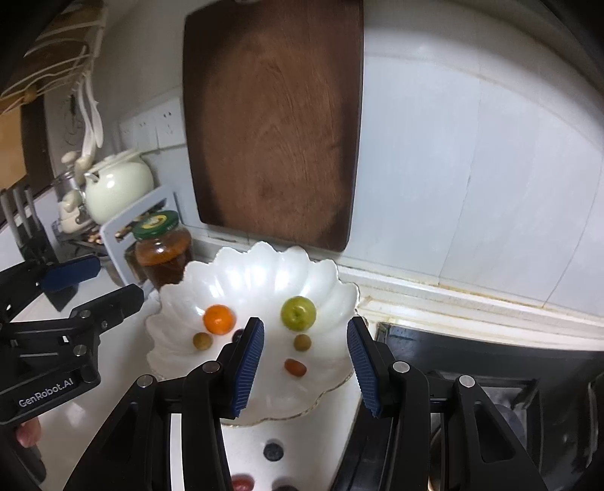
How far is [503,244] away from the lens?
0.25 m

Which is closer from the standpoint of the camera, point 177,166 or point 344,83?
point 344,83

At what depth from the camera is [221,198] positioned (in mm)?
344

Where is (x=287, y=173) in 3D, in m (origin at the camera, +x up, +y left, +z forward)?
(0.109, 0.023, 0.282)

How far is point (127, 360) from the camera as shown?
26.1cm

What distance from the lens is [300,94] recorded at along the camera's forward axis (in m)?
0.22

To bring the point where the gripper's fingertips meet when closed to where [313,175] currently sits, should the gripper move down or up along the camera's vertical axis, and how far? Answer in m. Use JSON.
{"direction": "up", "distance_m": 0.138}

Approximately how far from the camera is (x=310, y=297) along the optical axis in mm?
356

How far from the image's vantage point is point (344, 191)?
26.7cm

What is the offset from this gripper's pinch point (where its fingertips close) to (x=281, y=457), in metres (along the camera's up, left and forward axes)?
(-0.171, 0.027, 0.048)

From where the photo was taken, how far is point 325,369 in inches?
9.89

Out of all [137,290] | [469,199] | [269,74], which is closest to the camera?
[137,290]

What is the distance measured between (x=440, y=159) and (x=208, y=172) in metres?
0.33

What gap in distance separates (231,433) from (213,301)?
20.4 centimetres

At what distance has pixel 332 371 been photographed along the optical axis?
240 millimetres

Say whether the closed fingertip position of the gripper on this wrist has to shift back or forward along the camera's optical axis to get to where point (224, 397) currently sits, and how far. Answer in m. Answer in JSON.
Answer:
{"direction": "back", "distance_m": 0.067}

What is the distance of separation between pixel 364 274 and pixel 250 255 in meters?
0.19

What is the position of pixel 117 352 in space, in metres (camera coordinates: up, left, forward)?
(-0.154, 0.311, 0.267)

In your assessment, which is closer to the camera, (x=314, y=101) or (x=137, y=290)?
(x=137, y=290)

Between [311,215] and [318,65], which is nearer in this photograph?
[318,65]

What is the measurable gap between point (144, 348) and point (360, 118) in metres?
0.44

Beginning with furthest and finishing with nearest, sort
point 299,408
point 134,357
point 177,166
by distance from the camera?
point 177,166, point 134,357, point 299,408

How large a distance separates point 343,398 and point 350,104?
334 mm

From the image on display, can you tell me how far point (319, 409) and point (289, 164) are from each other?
11.82 inches

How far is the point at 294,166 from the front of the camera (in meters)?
0.27

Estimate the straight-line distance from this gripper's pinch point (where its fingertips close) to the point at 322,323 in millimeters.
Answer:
197

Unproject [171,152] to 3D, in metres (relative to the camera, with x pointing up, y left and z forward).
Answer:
(0.206, 0.260, 0.360)
